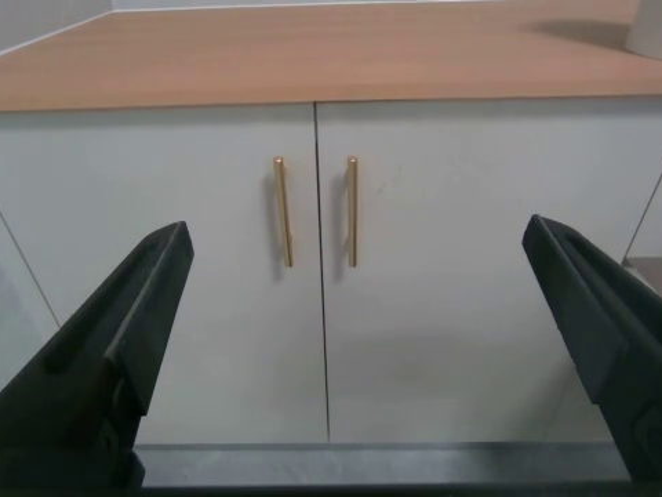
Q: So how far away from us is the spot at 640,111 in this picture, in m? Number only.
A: 0.467
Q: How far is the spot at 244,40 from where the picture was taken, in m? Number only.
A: 0.647
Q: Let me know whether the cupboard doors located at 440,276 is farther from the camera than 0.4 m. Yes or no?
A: Yes.
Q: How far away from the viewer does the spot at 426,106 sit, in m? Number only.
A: 0.463
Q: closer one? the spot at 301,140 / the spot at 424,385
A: spot at 301,140
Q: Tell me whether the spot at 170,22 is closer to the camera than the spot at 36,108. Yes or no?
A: No.
